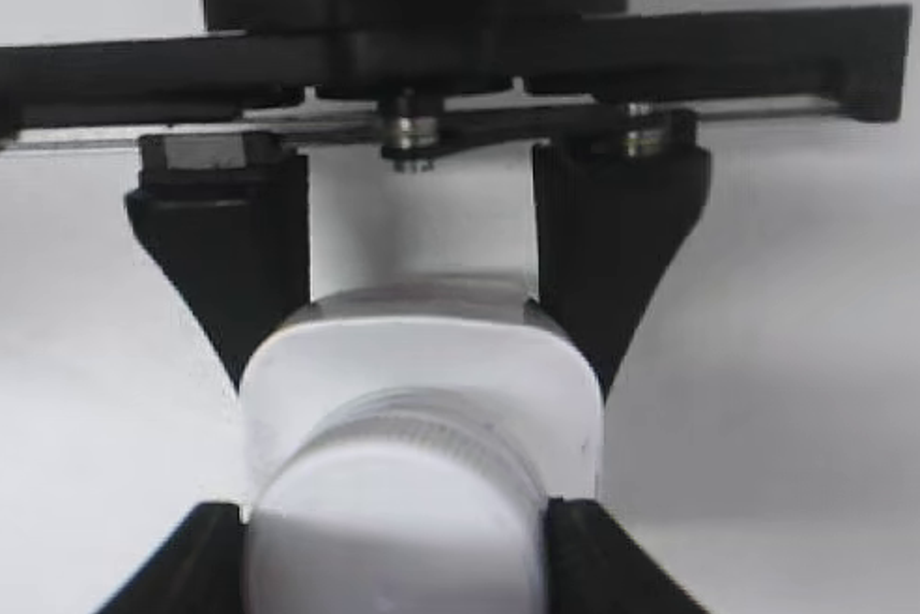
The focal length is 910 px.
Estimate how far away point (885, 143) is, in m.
0.220
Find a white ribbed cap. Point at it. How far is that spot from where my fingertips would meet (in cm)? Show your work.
Where the fingertips would meet: pixel (397, 574), depth ≈ 12.1 cm
White ribbed cap: pixel (391, 609), depth ≈ 11.2 cm
Forward = object depth - fingertip depth = 11.2 - 12.1 = -0.9 cm
Right of the fingertips ≈ -0.1 cm
Down from the fingertips ≈ 0.2 cm
Total distance = √(forward² + right² + down²) = √((-0.9)² + (-0.1)² + 0.2²) = 0.9 cm
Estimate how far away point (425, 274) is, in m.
0.231
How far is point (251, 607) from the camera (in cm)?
11.6
